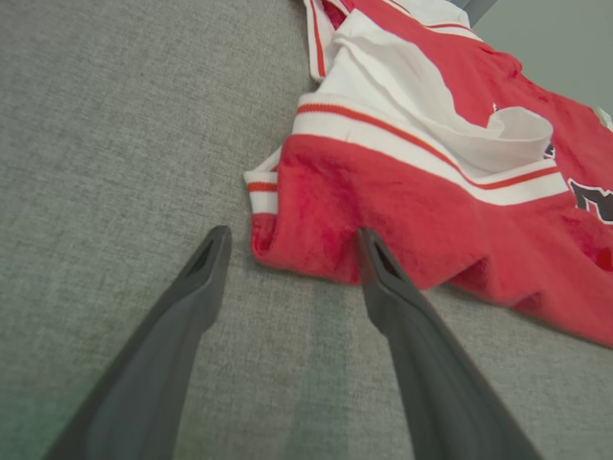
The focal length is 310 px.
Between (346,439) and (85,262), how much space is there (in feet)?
0.300

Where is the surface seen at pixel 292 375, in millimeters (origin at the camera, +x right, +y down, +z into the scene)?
(-4, 43, 94)

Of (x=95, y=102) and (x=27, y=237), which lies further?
(x=95, y=102)

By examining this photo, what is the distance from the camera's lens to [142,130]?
0.100 meters

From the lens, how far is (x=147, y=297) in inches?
3.29

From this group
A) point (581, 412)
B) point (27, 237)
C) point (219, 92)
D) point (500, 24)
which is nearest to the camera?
point (27, 237)

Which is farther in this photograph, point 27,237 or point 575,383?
point 575,383

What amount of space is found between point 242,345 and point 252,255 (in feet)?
0.091

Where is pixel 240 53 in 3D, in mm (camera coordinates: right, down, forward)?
(-30, -80, 136)

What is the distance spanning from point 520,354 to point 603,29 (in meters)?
0.738

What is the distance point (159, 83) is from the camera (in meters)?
0.111

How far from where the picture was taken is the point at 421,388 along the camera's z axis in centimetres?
6.6

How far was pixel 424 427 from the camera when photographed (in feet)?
0.205

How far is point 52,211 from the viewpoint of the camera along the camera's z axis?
0.080 meters

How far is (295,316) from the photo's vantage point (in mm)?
101

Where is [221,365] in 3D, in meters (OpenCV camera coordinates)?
(-0.024, 0.038, 0.086)

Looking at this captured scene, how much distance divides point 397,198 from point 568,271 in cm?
12.1

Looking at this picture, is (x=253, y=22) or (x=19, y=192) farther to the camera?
(x=253, y=22)

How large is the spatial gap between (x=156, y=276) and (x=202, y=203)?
0.028 m

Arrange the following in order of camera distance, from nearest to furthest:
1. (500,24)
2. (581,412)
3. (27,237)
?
(27,237) < (581,412) < (500,24)

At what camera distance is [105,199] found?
3.43 inches

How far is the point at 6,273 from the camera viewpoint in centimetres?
7.1
